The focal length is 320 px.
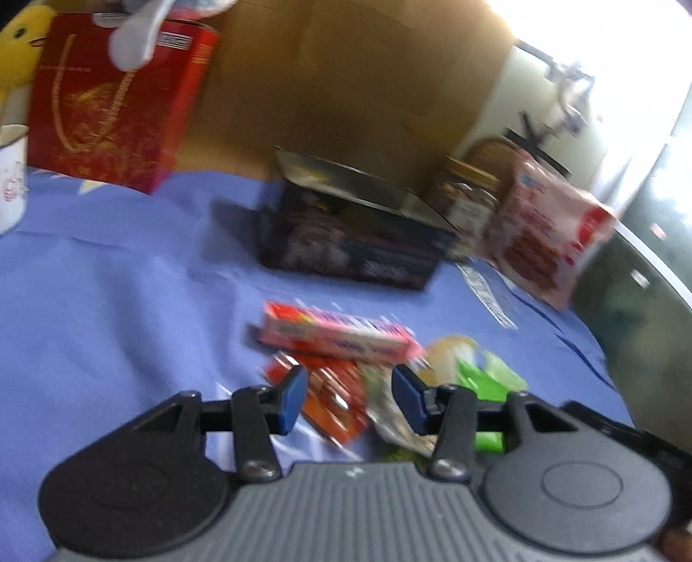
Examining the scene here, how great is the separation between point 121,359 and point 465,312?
361 millimetres

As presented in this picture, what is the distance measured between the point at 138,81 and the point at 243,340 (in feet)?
0.918

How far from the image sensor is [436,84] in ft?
1.298

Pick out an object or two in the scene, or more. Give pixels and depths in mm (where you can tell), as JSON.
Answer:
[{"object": "white mug", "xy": [11, 177]}, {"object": "open dark tin box", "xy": [354, 242], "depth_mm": 300}, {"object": "pink candy box", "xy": [341, 335], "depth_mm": 226}, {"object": "red gift box", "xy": [112, 99], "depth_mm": 209}, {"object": "clear packet", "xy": [389, 410]}, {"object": "orange packet", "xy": [335, 400], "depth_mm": 196}]

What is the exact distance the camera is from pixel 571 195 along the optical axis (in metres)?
0.464

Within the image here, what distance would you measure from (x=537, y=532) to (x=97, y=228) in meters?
0.325

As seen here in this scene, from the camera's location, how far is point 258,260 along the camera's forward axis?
11.18 inches

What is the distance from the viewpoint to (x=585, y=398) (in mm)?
360

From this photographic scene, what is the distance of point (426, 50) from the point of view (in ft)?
1.162

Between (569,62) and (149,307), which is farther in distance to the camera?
(569,62)

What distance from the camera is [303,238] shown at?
10.98 inches

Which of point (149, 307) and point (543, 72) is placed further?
point (543, 72)

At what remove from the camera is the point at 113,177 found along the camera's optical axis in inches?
10.41

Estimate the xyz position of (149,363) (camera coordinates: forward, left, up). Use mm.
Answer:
(158, 120, -39)

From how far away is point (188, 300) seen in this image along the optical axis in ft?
0.688

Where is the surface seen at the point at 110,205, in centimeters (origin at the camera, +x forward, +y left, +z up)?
(23.8, 23.8, 9.0)

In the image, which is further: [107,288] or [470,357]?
[470,357]

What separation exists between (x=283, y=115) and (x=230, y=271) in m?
0.270
